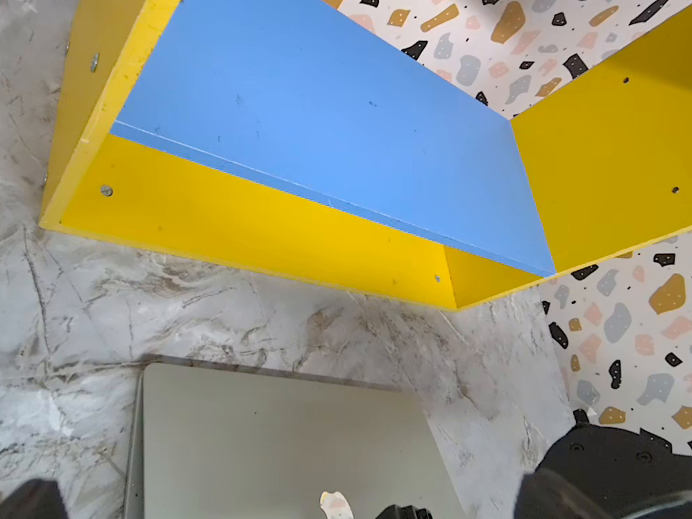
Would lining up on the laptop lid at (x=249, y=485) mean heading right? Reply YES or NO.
NO
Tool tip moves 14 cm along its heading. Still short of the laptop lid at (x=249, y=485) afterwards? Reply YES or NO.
YES
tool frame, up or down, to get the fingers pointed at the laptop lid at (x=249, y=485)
down
